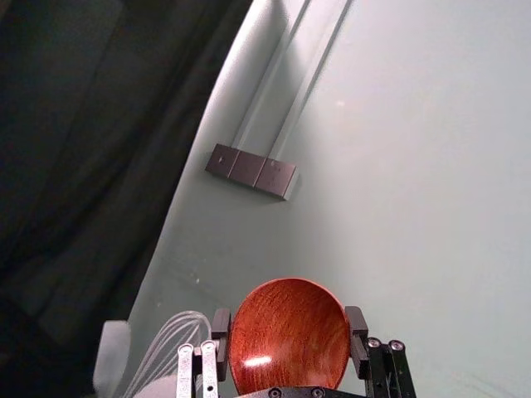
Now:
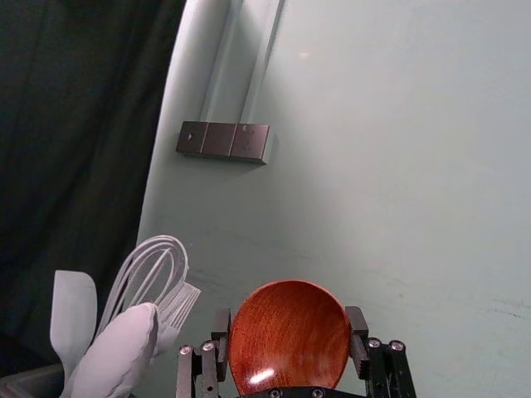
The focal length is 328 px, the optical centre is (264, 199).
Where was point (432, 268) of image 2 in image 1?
[421, 333]
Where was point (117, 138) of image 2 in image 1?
[154, 150]
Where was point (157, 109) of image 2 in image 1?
[194, 128]
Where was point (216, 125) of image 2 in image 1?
[246, 155]
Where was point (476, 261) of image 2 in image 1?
[463, 336]
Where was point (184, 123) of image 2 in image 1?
[217, 145]
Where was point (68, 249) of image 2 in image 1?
[93, 245]
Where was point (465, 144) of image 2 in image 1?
[474, 224]
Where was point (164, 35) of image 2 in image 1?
[213, 60]
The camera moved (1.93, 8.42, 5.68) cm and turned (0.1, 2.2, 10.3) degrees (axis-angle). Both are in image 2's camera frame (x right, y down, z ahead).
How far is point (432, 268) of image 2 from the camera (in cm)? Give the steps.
Match in image 1: (421, 333)
Lens distortion: small
With the camera's turn undone = (421, 333) rotated by (-0.1, -2.2, -10.3) degrees = (427, 303)
Parallax in y = 303 - 268 = 35 px
Pixels from centre = 303 - 199 = 104 px
Depth = (focal length * move down - pixels from centre * move ahead) / parallax = (328 * 8.42 - 104 * 5.68) / 35 = (2761.76 - 590.72) / 35 = 2171.04 / 35 = 62.0 cm
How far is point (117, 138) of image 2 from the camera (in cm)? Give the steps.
Match in image 1: (154, 150)
Lens distortion: small
With the camera's turn undone = (154, 150) rotated by (-0.1, -2.2, -10.3) degrees = (133, 172)
Parallax in y = 172 - 138 = 34 px
Pixels from centre = 172 - 199 = -27 px
Depth = (focal length * move down - pixels from centre * move ahead) / parallax = (328 * 8.42 - (-27) * 5.68) / 34 = (2761.76 - (-153.36)) / 34 = 2915.12 / 34 = 85.7 cm
